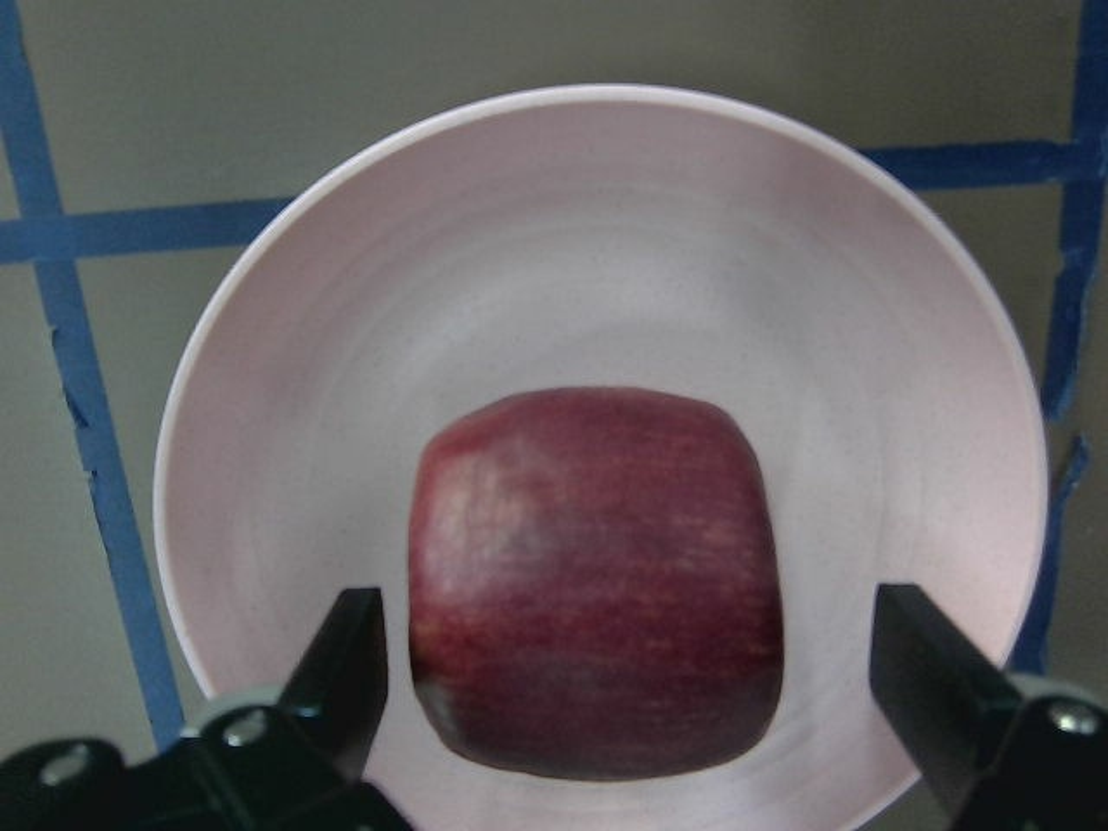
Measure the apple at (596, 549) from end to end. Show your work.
Real size: about 6.8 cm
Opposite edges: (596, 388), (596, 779)
Size in pixels = 779 - 388 = 391 px
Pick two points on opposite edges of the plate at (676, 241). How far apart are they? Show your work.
Real size: about 18.9 cm
Opposite edges: (158, 457), (1043, 457)
Size in pixels = 1043 - 158 = 885 px
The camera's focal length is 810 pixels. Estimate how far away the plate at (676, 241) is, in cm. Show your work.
Depth = focal length * real size / size in pixels = 810 * 18.9 / 885 = 17.3 cm
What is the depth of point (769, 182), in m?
0.164
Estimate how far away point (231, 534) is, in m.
0.188
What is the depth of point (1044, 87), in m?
0.178
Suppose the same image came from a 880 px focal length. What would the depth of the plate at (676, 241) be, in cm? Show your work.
Depth = focal length * real size / size in pixels = 880 * 18.9 / 885 = 18.8 cm
